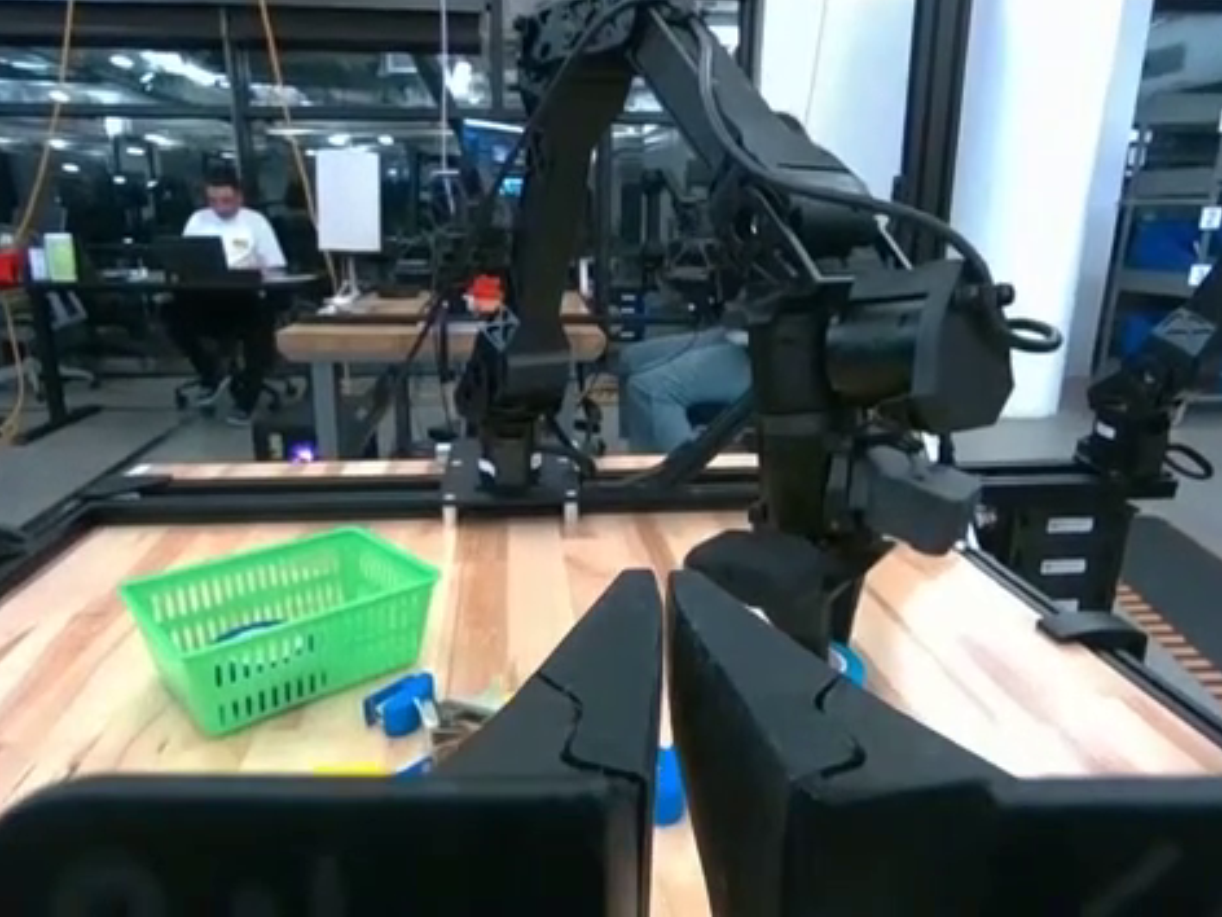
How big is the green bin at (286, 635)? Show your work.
Real span ~ 14.6 cm
Edge pixels: (156, 662), (429, 594)
Span in the image = sqrt((429 - 156)**2 + (662 - 594)**2) = 281 px
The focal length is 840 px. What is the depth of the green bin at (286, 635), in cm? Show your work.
Distance from the camera = focal length * real span / span in the image = 840 * 14.6 / 281 = 43.6 cm
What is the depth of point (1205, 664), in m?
2.128
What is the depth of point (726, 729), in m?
0.076
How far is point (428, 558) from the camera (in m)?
0.664
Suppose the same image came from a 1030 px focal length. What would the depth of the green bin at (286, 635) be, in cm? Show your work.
Distance from the camera = focal length * real span / span in the image = 1030 * 14.6 / 281 = 53.5 cm
